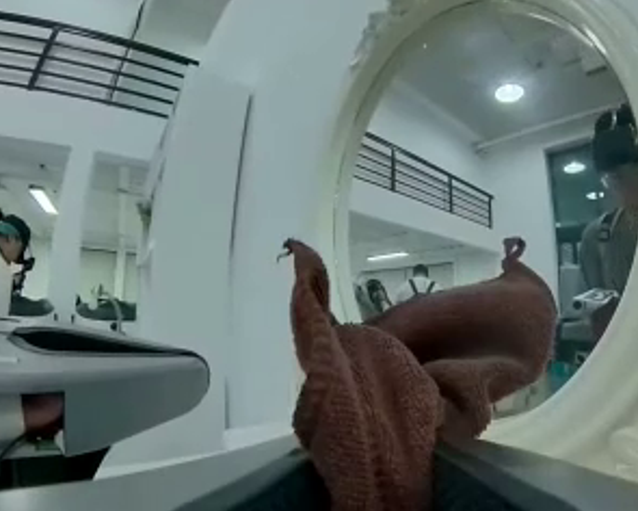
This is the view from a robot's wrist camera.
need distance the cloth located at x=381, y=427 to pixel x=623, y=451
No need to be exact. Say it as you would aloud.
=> twenty-four centimetres
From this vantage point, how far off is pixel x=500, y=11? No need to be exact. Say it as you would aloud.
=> thirty-four centimetres
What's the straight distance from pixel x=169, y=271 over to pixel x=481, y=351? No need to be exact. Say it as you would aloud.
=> one hundred five centimetres
